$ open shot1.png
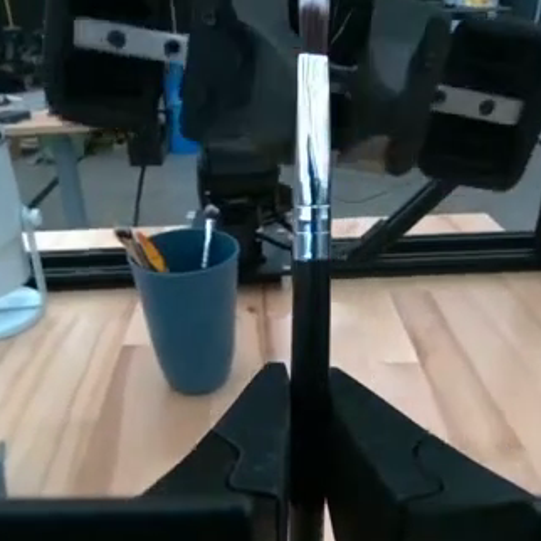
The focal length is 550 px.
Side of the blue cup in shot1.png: left.
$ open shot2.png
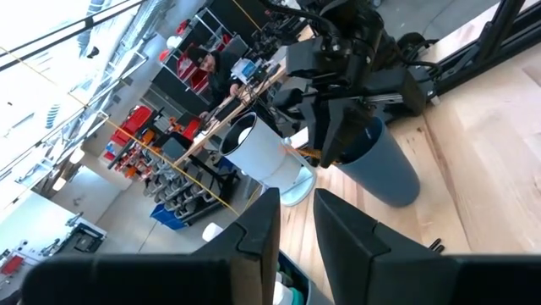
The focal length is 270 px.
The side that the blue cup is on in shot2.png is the right.
